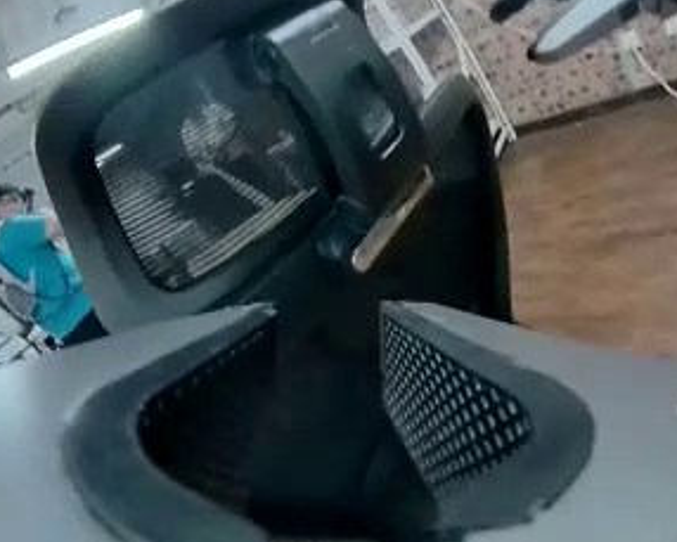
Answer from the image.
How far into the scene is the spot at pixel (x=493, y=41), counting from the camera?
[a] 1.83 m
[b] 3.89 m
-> [a] 1.83 m
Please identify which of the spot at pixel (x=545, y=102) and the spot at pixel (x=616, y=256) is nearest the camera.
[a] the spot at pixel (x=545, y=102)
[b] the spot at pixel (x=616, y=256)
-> [b] the spot at pixel (x=616, y=256)
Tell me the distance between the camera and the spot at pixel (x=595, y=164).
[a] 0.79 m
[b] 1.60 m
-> [b] 1.60 m
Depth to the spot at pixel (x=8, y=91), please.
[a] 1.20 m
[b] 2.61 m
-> [b] 2.61 m
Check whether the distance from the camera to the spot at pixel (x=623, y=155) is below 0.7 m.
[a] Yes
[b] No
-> [b] No
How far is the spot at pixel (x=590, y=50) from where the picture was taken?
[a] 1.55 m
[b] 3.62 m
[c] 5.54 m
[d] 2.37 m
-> [a] 1.55 m
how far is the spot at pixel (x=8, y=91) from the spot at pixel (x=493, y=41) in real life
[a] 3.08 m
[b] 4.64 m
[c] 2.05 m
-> [b] 4.64 m
